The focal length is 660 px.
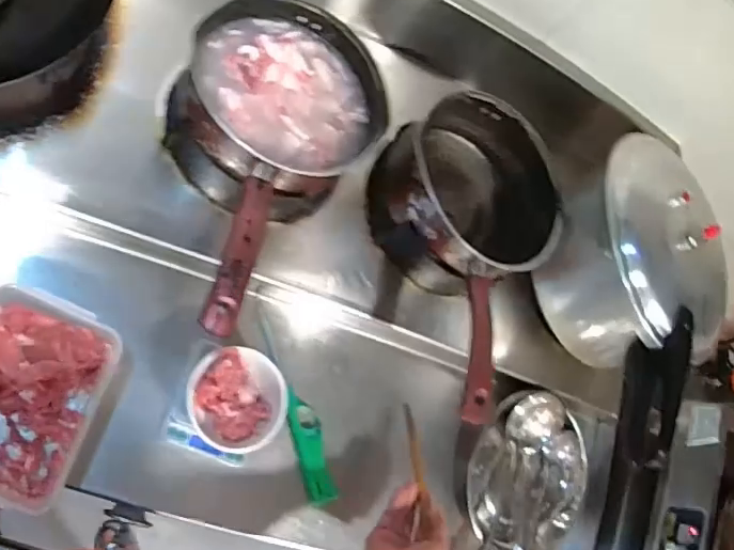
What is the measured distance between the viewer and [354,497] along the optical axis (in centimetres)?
80.4

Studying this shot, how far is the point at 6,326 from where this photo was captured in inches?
22.92

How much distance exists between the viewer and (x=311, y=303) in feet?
2.70

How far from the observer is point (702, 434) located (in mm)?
982

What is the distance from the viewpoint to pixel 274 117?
72.3cm

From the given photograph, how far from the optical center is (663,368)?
0.78 metres

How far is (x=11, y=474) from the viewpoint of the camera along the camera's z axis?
60.1cm

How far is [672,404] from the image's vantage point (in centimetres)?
78.5

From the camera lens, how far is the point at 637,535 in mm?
992

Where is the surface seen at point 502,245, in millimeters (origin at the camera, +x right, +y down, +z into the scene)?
(196, -42, 922)
